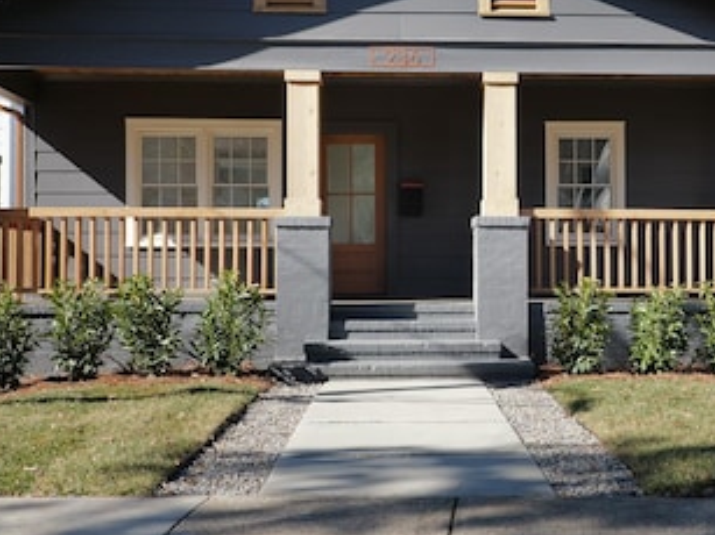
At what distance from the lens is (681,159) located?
47.3 ft

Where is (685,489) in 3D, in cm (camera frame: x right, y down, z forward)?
(189, 128, 625)

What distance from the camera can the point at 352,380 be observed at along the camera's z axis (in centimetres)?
1140

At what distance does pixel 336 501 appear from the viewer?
6282 millimetres

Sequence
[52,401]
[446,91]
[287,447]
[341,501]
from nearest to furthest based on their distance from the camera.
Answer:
[341,501] < [287,447] < [52,401] < [446,91]

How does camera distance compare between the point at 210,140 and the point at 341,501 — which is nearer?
the point at 341,501

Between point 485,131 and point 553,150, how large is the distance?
2.72 meters

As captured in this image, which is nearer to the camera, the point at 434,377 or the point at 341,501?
the point at 341,501

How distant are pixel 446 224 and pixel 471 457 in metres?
7.37

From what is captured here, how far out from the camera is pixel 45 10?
12293mm

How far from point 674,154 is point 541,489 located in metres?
9.02

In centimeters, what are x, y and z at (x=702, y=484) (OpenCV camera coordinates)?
(199, 127, 628)

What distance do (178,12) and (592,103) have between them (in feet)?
18.2

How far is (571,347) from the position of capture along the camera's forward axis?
11.7 m

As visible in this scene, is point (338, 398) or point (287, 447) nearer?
point (287, 447)

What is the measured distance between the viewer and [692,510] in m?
5.77

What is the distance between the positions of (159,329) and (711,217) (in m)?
6.20

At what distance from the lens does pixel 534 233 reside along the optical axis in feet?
43.7

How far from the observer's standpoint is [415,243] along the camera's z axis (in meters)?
14.6

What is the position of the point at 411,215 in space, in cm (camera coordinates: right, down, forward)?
(71, -69, 1457)

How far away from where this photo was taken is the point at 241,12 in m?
12.2

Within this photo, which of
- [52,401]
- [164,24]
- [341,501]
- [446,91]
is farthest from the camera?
[446,91]

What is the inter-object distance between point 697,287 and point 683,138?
300 centimetres
